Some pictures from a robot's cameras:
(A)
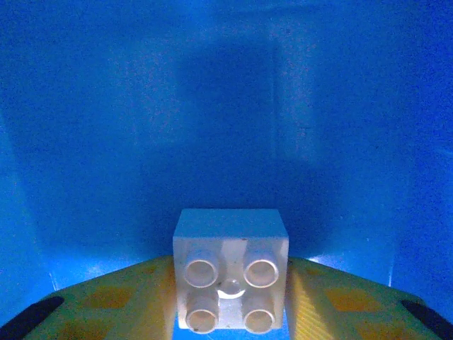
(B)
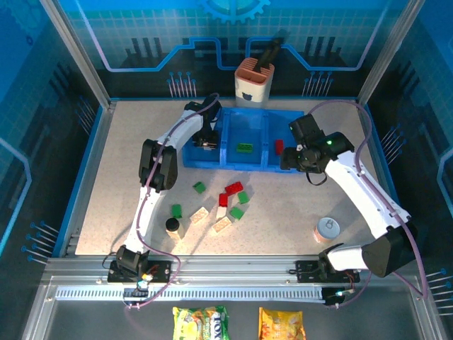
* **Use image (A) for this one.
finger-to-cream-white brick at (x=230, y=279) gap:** 1.2 centimeters
